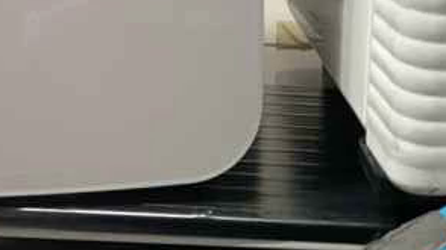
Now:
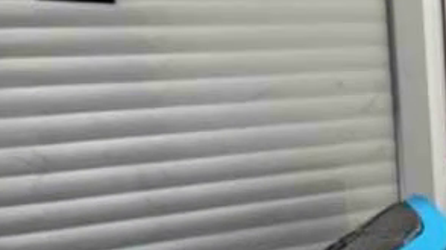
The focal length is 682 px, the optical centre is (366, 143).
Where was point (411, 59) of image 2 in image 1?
out of view
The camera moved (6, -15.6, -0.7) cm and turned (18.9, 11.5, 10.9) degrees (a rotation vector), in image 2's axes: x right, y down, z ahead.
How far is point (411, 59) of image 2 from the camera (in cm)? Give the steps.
In image 1: out of view, so can't triangulate
Depth ~ 17.8 cm
